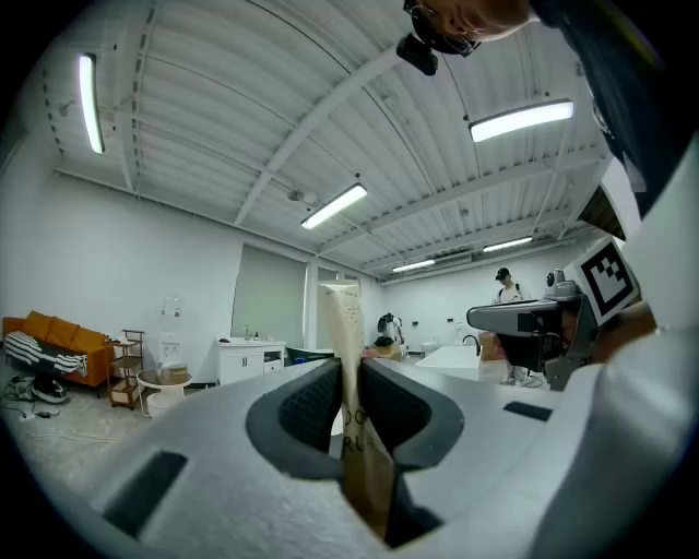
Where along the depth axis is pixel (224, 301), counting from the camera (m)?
2.36 m
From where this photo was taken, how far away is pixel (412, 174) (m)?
1.88 m
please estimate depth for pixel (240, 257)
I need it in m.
2.71 m
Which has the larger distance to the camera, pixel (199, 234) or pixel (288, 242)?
pixel (288, 242)
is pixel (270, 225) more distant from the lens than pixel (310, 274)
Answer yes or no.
no
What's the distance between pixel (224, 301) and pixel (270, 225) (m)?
1.66 m
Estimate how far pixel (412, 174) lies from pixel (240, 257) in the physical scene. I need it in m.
3.11 m
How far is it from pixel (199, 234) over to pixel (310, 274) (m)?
2.44 m
